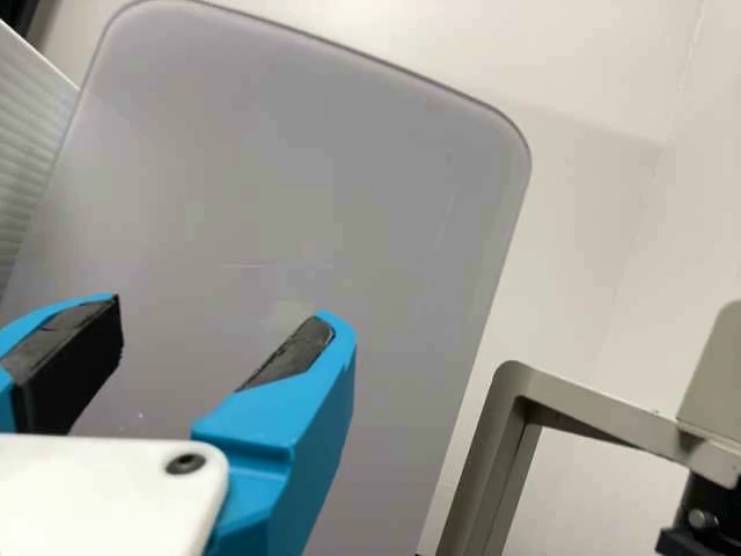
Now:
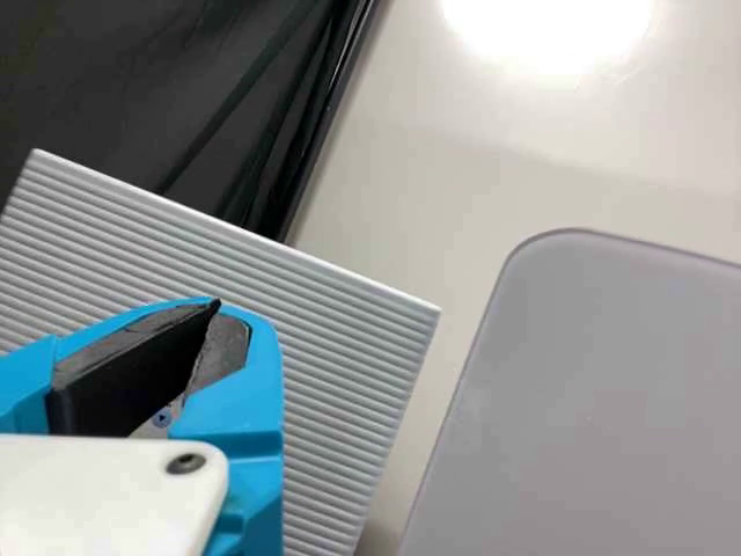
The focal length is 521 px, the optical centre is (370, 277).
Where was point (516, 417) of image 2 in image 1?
[110, 194]
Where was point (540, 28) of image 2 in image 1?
out of view
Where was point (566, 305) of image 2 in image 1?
[159, 83]
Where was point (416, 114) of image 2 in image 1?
out of view
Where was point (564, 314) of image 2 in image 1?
[157, 92]
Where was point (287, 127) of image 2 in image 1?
out of view
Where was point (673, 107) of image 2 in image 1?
out of view
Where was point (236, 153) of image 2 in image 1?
out of view
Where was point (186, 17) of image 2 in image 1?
out of view
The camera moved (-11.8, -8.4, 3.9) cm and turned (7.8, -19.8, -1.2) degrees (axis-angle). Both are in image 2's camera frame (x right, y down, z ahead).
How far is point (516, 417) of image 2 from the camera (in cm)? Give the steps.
Match in image 1: (110, 194)
Lens distortion: small
With the camera's turn undone = (110, 194) rotated by (-7.8, 19.8, 1.2) degrees = (311, 268)
Disparity in x = 311 − 516 = -205 px
Pixels from centre = 311 − 370 = -59 px
Depth = (focal length × move right − pixels from centre × move ahead) ÷ disparity = (521 × (-11.8) − (-59) × 3.9) ÷ (-205) = (-6147.8 − (-230.1)) ÷ (-205) = -5917.7 ÷ (-205) = 28.9 cm
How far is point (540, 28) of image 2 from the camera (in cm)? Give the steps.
Match in image 1: out of view, so can't triangulate
Depth by eye ≈ 75.0 cm
